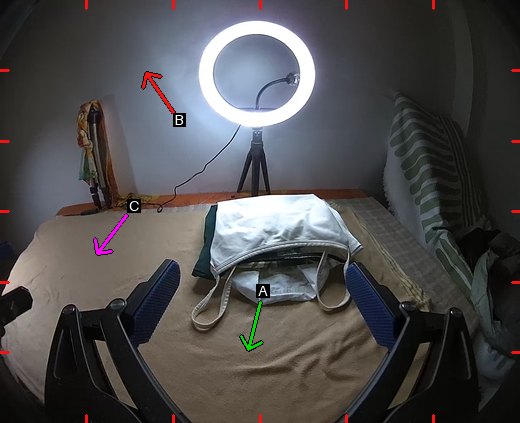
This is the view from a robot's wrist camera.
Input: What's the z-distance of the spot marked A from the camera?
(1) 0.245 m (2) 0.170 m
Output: 1
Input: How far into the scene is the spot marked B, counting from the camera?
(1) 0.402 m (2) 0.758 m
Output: 1
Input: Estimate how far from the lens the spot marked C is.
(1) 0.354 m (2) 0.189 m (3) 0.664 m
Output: 1
